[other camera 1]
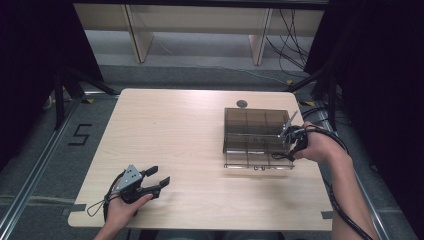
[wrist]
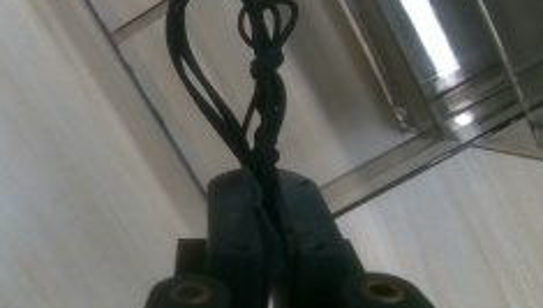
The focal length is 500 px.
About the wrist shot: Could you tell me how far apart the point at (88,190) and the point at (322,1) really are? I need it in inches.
About 4.4 inches apart.
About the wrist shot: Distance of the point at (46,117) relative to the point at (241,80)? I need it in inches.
The distance is about 2.9 inches.
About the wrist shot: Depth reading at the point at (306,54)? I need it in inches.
About 7.5 inches.
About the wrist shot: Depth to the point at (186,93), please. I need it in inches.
7.3 inches or so.
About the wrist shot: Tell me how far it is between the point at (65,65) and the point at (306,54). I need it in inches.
It comes to 3.5 inches.
